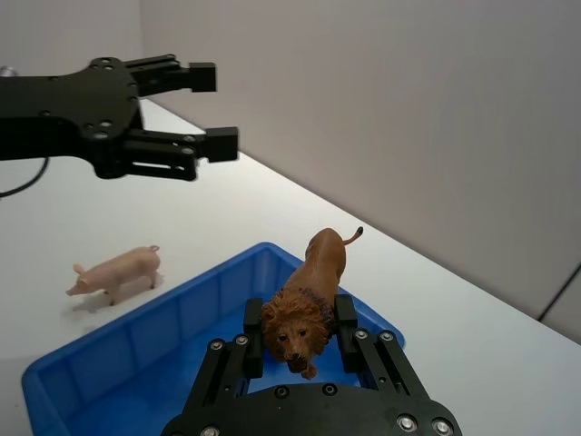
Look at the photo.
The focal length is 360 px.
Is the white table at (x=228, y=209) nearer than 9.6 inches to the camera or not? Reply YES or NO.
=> NO
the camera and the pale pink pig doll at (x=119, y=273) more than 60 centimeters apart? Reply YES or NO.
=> NO
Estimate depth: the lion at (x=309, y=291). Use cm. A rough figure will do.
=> approximately 17 centimeters
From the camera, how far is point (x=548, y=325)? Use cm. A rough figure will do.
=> approximately 44 centimeters
